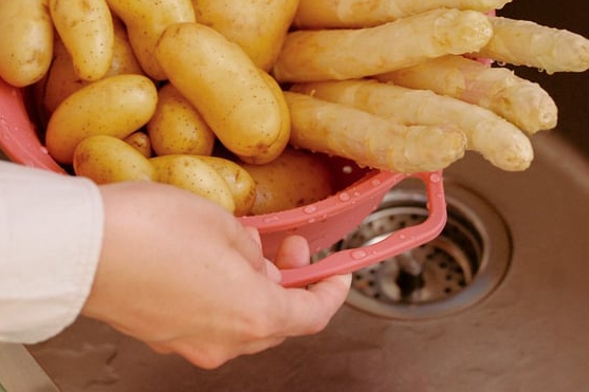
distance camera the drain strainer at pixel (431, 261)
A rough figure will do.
41 inches
